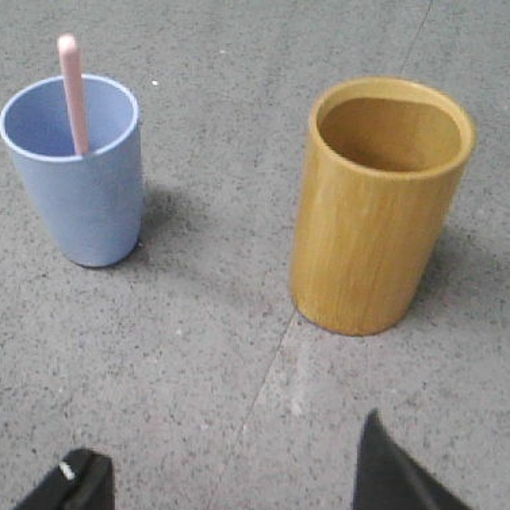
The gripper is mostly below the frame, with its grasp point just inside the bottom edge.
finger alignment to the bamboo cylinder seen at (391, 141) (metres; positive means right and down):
+0.093, -0.027
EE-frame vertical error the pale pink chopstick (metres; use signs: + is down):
-0.075
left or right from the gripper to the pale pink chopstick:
left
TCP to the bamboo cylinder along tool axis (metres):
0.290
